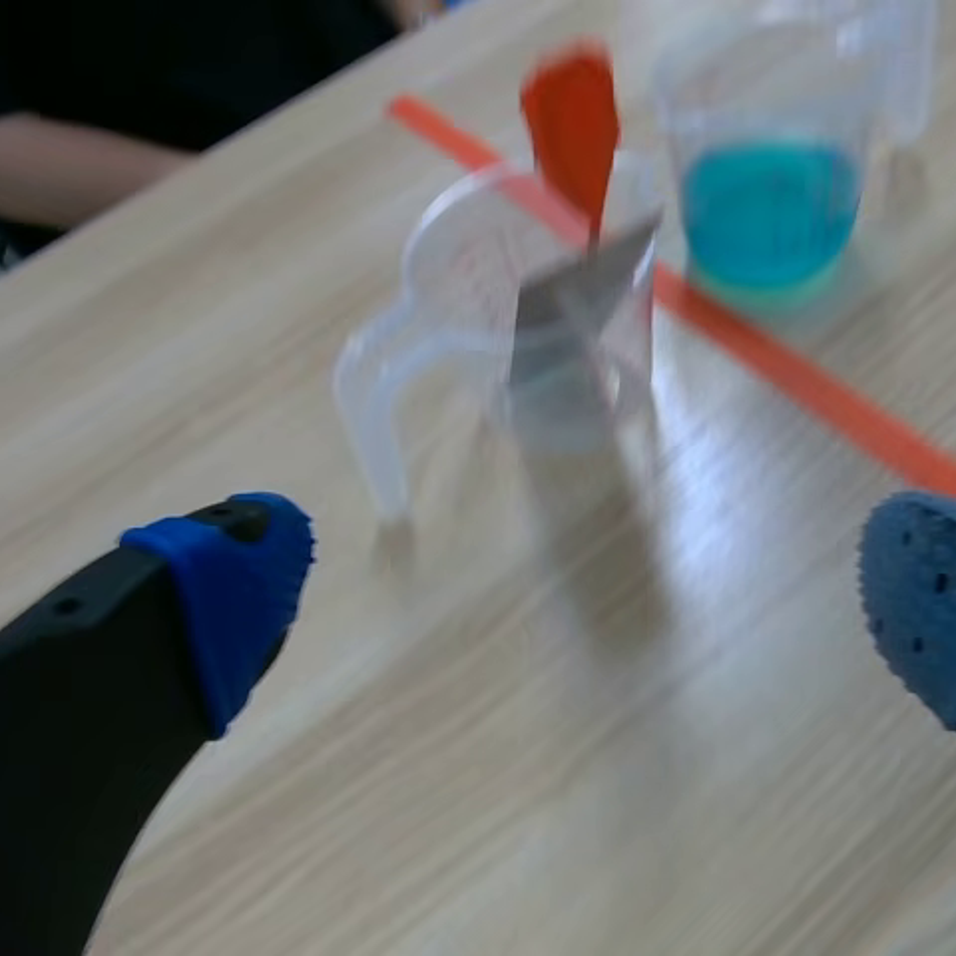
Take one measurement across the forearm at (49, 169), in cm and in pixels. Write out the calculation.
True size ≈ 8.6 cm
Edge pixels: (37, 224), (61, 121)
Apparent size = √((61 − 37)² + (224 − 121)²) = 106 px
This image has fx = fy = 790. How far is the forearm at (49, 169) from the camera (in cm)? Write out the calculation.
Distance = focal length × true size / apparent size = 790 × 8.6 / 106 = 64.1 cm
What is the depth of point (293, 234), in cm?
46.0
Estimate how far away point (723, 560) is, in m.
0.296
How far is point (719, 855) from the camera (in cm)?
24.4
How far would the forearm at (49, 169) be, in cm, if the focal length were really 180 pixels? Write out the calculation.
Distance = focal length × true size / apparent size = 180 × 8.6 / 106 = 14.6 cm
